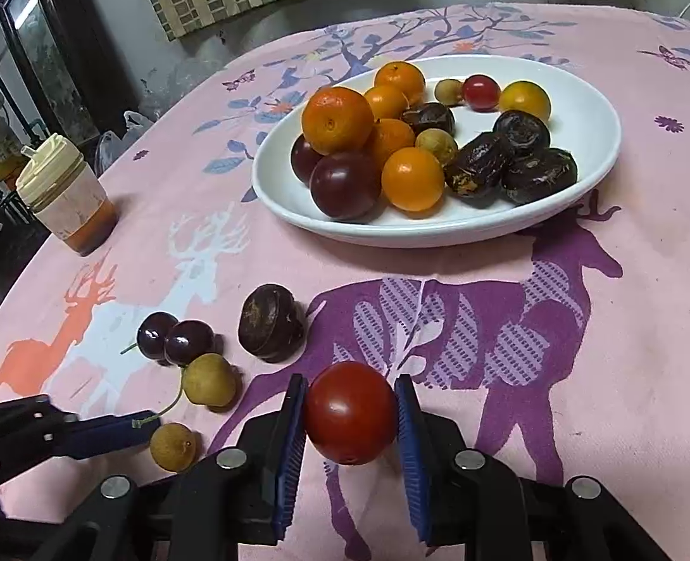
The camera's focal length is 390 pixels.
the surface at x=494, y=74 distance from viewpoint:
291 millimeters
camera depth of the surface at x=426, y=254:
202 millimeters
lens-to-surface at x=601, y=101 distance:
203 millimeters
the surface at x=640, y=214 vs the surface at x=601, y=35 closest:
the surface at x=640, y=214
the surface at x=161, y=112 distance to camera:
1378 millimeters
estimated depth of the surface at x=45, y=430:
138 millimeters
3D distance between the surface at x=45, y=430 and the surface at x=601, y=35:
641 millimeters
